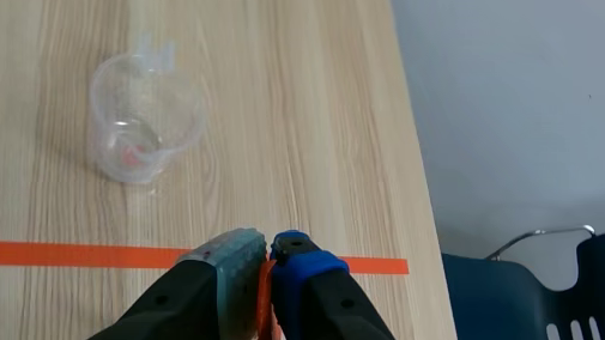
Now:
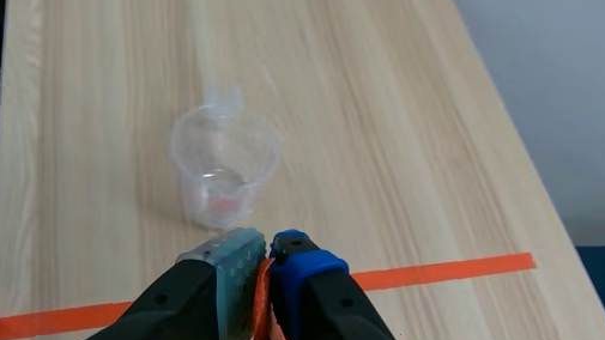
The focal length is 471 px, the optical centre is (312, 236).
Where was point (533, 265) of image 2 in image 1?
[407, 271]
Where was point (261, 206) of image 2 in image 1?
[171, 167]
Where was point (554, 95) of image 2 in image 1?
[453, 115]
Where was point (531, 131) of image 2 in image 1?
[426, 142]
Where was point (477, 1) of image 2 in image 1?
[409, 10]
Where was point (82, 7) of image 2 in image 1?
out of view
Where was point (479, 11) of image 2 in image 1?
[409, 20]
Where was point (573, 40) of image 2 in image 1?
[480, 72]
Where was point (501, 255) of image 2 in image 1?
[382, 257]
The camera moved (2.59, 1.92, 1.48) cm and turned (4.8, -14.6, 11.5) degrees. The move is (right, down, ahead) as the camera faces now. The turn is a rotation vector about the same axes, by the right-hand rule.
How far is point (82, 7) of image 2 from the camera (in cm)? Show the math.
In image 1: out of view, so can't triangulate
Depth by eye ≈ 54.7 cm
